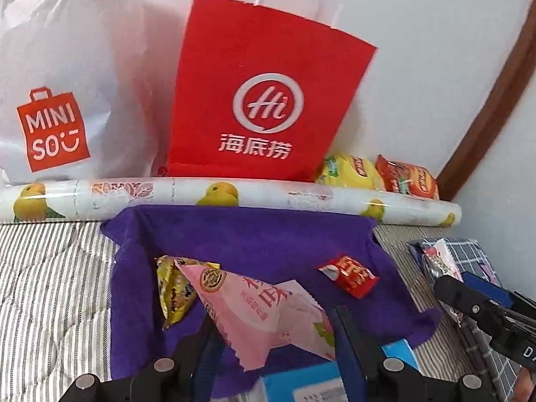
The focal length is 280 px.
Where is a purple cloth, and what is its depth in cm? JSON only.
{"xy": [268, 245], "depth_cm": 35.4}
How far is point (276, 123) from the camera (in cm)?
32.7
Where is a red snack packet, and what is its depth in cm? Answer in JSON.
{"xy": [343, 270], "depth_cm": 33.5}
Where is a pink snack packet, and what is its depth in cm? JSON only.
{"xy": [258, 316], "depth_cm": 9.7}
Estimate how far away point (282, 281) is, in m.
0.323
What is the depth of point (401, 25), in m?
0.333
